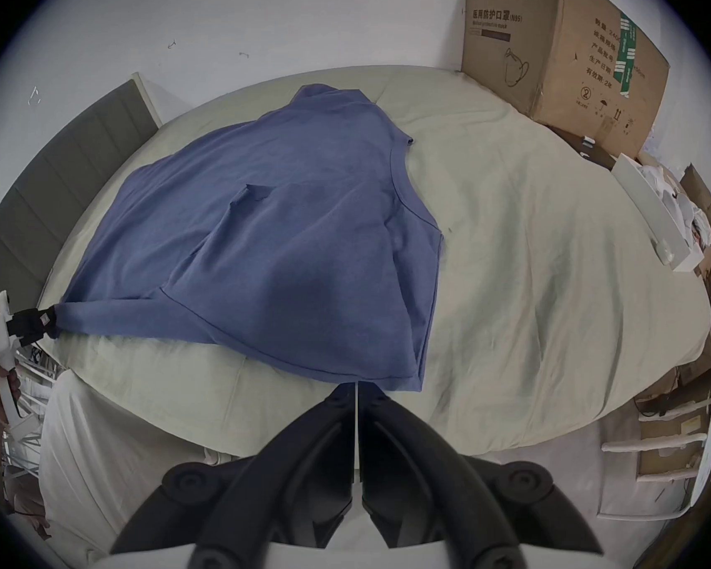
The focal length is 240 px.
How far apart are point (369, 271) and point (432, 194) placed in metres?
0.12

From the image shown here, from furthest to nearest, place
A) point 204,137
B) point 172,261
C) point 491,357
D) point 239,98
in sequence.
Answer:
point 239,98, point 204,137, point 172,261, point 491,357

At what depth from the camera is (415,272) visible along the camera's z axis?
0.18 metres

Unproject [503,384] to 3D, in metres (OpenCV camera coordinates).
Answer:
(0.104, 0.070, 0.136)

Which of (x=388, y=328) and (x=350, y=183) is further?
(x=350, y=183)

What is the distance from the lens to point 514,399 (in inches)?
5.09

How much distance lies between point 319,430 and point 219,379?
12.8cm

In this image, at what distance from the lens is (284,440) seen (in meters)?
0.06

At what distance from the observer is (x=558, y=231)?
0.656 feet

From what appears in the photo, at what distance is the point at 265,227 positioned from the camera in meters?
0.20

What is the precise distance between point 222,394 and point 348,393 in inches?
4.53

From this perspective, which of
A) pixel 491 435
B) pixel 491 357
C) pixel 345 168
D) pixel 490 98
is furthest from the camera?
pixel 490 98

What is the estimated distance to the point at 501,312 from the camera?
163 millimetres

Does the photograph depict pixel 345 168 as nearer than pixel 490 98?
Yes

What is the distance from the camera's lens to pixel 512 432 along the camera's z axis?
119mm

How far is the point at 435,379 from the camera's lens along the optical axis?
14.5cm

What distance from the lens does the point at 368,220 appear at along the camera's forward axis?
206 mm

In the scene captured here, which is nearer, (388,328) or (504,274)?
(388,328)

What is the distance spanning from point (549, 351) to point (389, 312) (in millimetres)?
136

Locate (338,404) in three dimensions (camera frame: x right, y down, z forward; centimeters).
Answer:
(-0.7, 4.7, 8.5)

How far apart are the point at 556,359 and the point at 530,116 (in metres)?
0.62

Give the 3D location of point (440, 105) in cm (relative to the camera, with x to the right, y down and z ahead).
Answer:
(17.5, -36.9, 37.8)

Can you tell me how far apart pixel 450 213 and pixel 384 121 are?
22.7 cm
